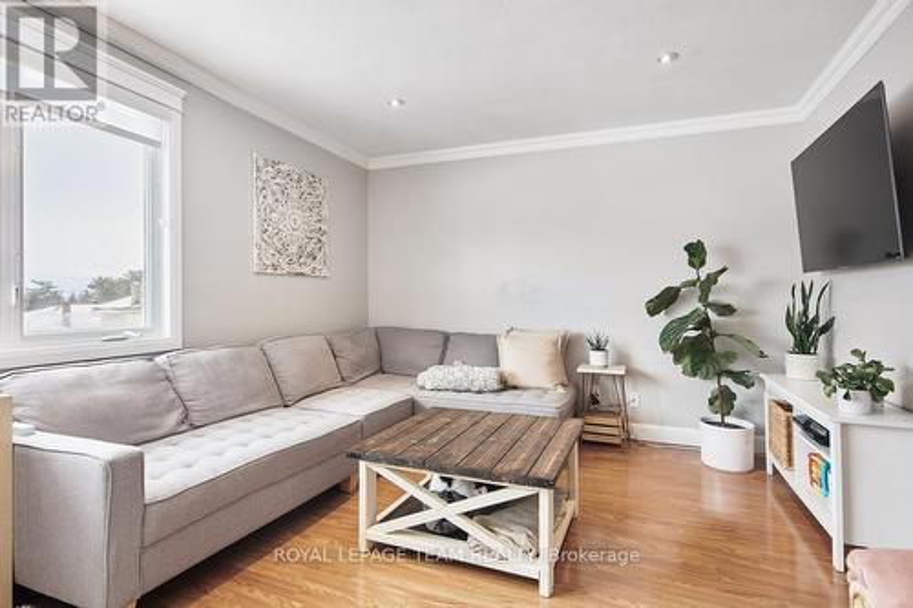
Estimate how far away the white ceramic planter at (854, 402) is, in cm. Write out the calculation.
Endpoints: (835, 401), (873, 402)
Physical size ≈ 15.9 cm
Size in the image = √((873 - 835)² + (402 - 401)²) = 38 px
Focal length ≈ 440 px
Depth = focal length × physical size / size in the image = 440 × 15.9 / 38 = 184.1 cm
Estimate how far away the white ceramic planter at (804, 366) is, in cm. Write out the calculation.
Endpoints: (784, 365), (820, 365)
Physical size ≈ 21.2 cm
Size in the image = 820 - 784 = 36 px
Depth = focal length × physical size / size in the image = 440 × 21.2 / 36 = 259.1 cm
